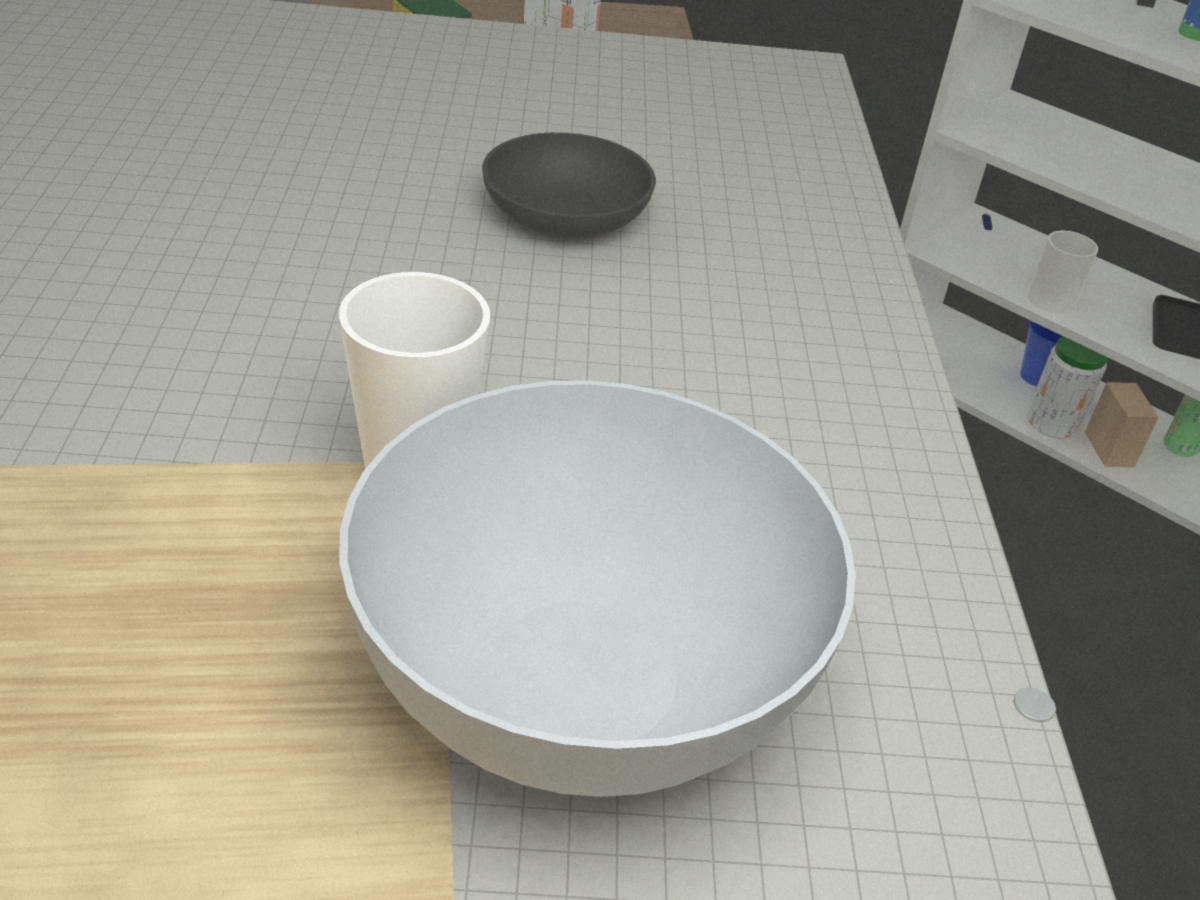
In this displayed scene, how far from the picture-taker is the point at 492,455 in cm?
57.0

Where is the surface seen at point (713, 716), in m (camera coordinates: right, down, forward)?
(0.047, 0.110, 0.523)

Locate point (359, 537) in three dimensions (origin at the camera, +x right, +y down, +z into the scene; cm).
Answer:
(-9.6, 3.5, 50.3)

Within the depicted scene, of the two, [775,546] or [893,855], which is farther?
[775,546]

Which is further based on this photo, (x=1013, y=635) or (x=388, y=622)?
(x=1013, y=635)

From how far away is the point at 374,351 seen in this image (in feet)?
1.78

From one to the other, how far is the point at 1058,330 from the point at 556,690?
1463mm

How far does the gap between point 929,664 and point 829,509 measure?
0.11m

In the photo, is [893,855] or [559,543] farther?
[559,543]

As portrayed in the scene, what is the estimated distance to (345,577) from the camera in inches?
18.32

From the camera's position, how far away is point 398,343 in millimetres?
606

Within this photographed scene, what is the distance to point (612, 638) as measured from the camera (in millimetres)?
562

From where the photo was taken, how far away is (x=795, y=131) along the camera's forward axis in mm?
978

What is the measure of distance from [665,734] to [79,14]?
0.82 meters

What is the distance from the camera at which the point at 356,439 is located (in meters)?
0.66

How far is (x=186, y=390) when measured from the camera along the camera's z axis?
0.67 meters

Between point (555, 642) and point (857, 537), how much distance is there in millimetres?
171
